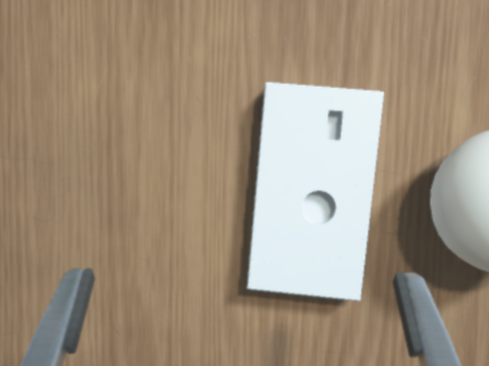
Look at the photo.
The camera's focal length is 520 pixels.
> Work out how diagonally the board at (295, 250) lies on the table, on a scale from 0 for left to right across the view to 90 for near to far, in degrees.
85
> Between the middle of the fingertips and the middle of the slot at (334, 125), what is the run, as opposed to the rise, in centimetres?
5.1
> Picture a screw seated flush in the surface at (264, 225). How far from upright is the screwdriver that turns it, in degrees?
0
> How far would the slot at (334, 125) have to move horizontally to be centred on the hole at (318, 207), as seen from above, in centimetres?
3.5
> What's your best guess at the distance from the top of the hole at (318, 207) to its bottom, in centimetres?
0.7
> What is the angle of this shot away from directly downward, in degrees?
7
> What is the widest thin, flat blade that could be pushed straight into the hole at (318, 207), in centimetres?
1.5
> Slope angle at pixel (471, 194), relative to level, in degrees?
49
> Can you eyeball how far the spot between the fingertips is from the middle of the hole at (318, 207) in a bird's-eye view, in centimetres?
2.4
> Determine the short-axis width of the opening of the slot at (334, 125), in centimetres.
0.6
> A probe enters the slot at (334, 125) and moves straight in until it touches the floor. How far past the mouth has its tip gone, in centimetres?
0.7
